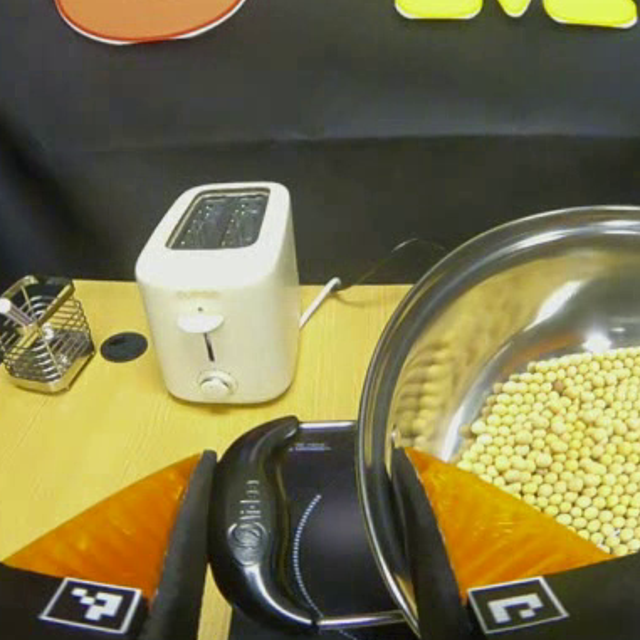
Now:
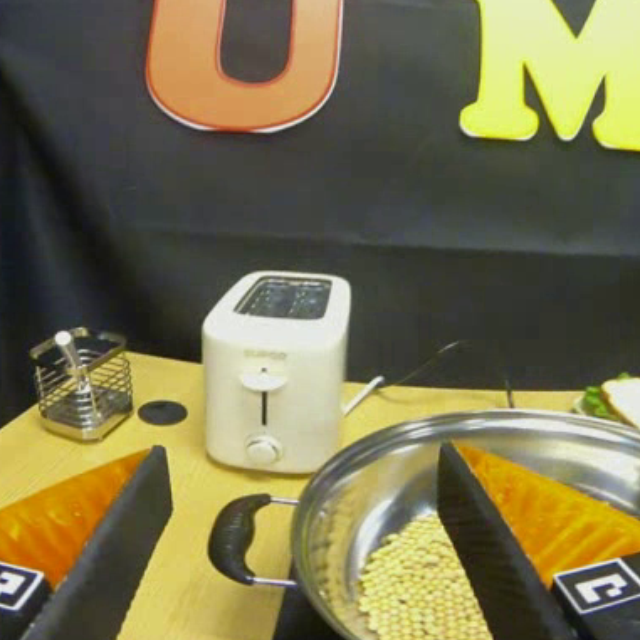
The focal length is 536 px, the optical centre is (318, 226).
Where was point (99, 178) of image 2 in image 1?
[27, 112]
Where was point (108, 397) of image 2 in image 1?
[70, 339]
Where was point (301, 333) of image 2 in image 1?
[234, 264]
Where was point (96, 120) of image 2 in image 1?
[12, 53]
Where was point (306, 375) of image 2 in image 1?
[244, 309]
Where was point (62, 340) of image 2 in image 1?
[11, 299]
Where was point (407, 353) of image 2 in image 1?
[362, 250]
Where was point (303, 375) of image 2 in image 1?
[240, 309]
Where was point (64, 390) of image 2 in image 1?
[26, 342]
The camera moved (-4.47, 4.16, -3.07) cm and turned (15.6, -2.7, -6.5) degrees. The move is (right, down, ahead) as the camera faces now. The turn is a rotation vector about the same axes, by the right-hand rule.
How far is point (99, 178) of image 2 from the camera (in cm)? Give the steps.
Match in image 1: (27, 112)
Lens distortion: too large to triangulate
Depth by eye ≈ 74.4 cm
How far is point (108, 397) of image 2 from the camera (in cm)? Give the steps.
Match in image 1: (70, 339)
Lens distortion: too large to triangulate
Depth by eye ≈ 47.1 cm
